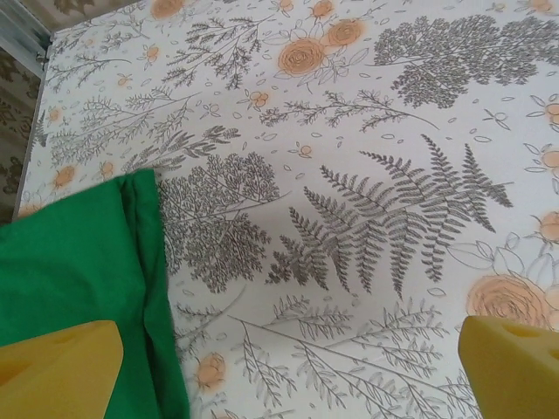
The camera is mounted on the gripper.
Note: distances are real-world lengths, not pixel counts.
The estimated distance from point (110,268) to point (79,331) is 15 cm.
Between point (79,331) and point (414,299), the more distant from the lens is point (414,299).
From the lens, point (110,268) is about 22 cm away.
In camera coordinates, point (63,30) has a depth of 40 cm.
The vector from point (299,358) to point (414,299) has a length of 8 cm.
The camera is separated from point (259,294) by 22 cm.
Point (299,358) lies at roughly 20 cm from the camera.
